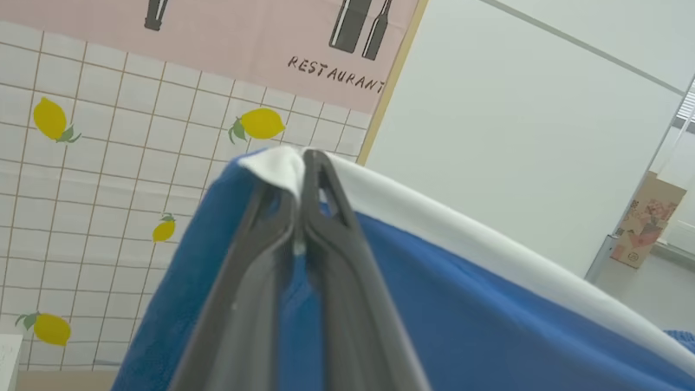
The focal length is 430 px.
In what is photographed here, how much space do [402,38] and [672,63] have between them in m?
1.070

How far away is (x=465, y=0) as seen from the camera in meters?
0.852

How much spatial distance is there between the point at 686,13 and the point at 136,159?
4.827ft

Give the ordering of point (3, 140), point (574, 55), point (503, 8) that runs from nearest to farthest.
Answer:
point (3, 140) → point (503, 8) → point (574, 55)

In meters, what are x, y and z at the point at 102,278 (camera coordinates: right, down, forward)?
(-0.369, 0.129, 0.611)

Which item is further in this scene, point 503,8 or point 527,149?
point 527,149

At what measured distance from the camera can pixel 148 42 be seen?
0.482 m

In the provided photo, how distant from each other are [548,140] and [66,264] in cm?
112.5

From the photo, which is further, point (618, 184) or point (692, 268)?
point (692, 268)

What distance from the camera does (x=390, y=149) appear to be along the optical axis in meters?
0.943

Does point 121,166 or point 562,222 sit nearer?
point 121,166

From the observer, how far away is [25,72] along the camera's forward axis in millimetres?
433

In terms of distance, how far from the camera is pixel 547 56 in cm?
102.9

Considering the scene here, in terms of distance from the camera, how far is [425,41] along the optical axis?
850 millimetres

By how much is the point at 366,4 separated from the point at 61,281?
605 millimetres

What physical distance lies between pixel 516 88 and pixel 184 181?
80.0cm

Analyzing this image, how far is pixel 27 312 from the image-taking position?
1.908 ft

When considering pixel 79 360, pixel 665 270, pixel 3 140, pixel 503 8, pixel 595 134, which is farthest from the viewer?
pixel 665 270

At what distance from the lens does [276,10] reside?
54.0 cm

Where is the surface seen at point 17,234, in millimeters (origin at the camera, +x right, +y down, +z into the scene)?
(-446, 58, 521)

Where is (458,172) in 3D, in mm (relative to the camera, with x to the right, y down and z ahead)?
(263, -61, 1074)

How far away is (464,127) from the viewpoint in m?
1.011

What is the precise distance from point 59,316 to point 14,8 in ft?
1.480
